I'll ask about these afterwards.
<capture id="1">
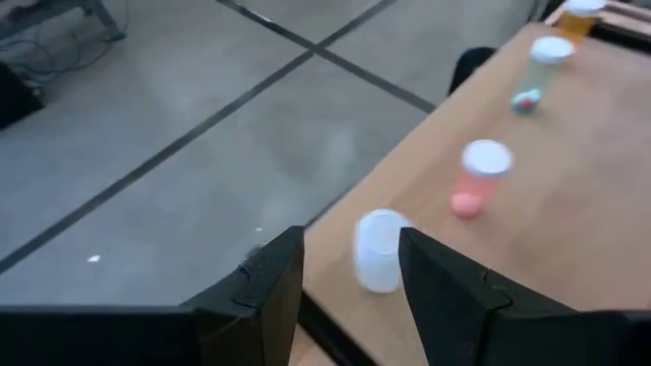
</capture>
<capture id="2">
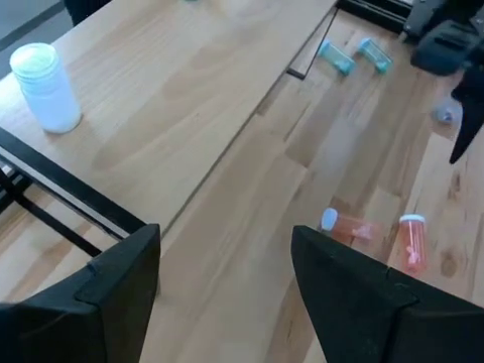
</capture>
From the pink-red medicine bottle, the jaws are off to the left as seen in the photo.
